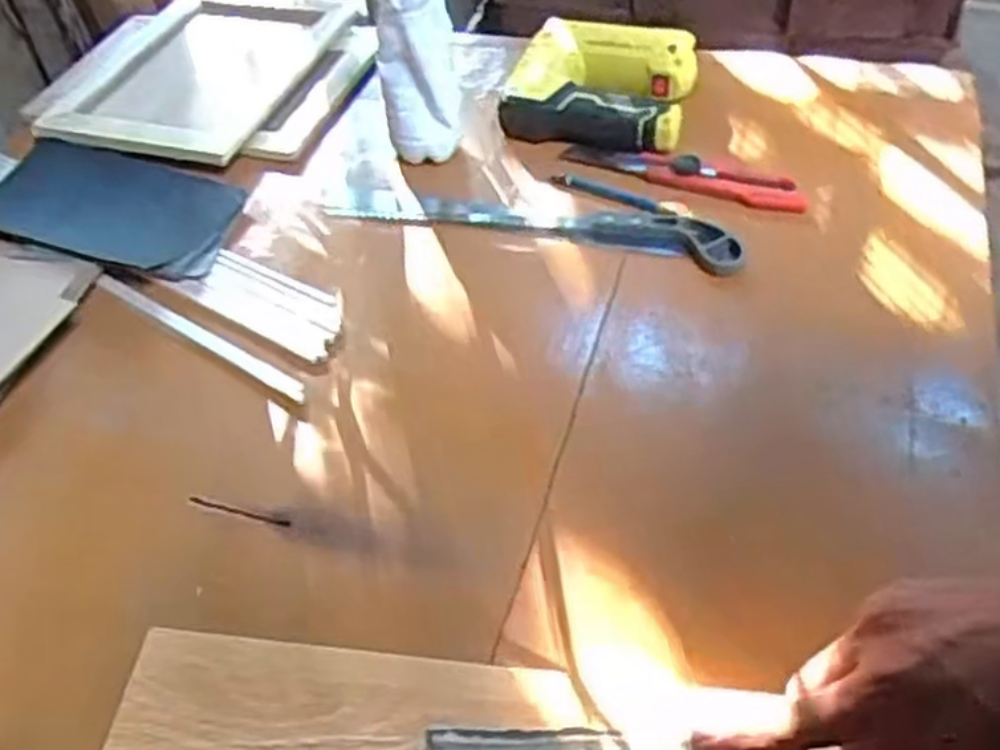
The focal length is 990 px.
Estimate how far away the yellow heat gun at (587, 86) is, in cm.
86.8
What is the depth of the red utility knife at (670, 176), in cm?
79.4
